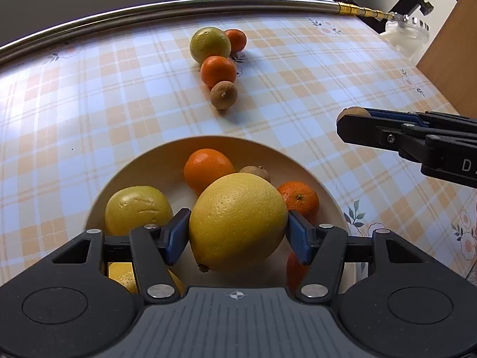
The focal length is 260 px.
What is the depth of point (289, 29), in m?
0.396
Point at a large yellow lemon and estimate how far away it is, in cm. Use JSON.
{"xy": [121, 273], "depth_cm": 12.0}
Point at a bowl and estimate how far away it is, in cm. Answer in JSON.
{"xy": [159, 166], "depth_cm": 19.8}
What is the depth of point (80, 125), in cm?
22.7
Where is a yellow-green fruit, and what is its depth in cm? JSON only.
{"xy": [237, 222], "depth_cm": 11.4}
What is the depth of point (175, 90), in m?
0.272
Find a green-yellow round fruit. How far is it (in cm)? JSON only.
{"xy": [208, 41], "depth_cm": 26.8}
